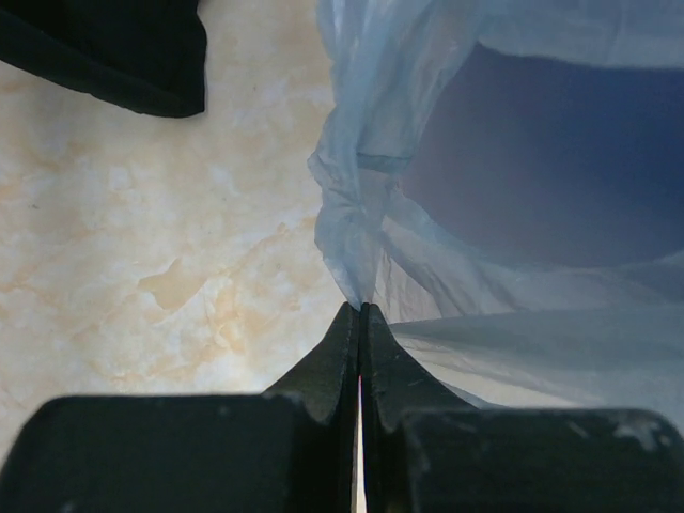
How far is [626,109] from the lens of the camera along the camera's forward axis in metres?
0.260

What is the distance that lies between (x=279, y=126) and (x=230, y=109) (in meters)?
0.035

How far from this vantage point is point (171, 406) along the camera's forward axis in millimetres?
35

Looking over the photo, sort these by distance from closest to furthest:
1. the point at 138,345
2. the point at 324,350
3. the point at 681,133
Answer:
the point at 324,350, the point at 681,133, the point at 138,345

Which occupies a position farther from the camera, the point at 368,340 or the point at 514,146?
the point at 514,146

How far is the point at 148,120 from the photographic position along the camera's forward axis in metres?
0.313

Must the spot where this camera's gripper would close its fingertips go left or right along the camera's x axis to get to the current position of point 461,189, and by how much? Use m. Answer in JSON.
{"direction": "right", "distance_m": 0.069}

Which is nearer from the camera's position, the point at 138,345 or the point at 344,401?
the point at 344,401

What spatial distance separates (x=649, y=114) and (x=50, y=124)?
37.2 cm

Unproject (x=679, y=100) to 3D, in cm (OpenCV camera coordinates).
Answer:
(19.1, -8.8, 25.0)

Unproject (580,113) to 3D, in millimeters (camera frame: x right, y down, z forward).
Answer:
(143, -86, 270)

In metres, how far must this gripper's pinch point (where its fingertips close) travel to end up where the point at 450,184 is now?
0.167

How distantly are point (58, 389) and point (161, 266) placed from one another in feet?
0.317

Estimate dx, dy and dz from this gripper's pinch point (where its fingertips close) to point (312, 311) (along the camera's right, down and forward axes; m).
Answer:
(-0.025, 0.017, 0.157)

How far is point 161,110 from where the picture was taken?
26.9 cm

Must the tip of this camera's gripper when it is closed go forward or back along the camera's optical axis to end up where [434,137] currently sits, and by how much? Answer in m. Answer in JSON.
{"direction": "forward", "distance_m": 0.141}

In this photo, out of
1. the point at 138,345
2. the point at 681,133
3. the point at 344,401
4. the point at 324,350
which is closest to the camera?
the point at 344,401

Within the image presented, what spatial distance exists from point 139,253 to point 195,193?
52mm

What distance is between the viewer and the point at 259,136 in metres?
0.317

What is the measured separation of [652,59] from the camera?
9.84 inches

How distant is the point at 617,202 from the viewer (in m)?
0.270

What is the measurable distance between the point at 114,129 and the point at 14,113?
0.211 ft

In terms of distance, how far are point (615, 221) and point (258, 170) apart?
229mm

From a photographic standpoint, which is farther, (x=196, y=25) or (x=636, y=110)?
(x=196, y=25)

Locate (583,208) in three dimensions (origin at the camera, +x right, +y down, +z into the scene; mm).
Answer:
(148, -29, 276)

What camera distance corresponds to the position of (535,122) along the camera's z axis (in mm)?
278

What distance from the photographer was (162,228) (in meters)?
0.305
